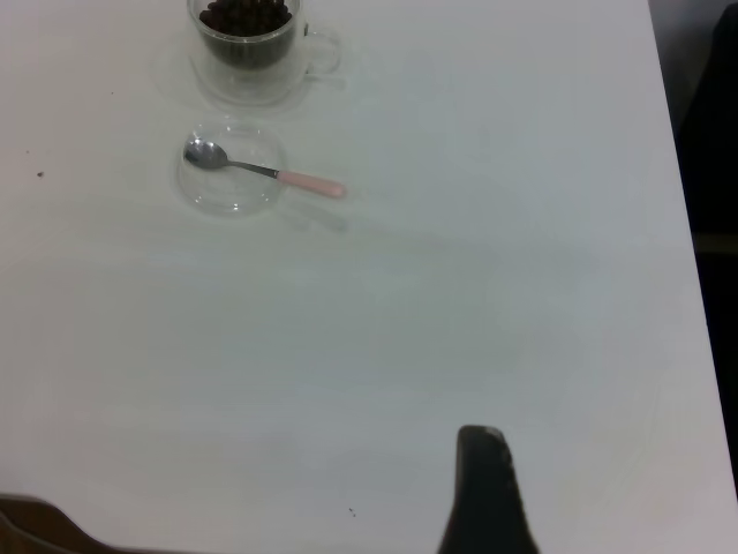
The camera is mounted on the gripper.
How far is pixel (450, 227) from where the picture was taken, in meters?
0.544 metres

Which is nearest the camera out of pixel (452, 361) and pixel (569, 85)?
pixel (452, 361)

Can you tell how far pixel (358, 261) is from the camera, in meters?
0.526 metres

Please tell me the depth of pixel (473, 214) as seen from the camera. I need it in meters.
0.552 metres

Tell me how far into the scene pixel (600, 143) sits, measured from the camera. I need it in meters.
0.591 metres

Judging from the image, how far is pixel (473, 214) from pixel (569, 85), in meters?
0.166 metres

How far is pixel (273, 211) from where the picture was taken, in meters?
0.542 metres

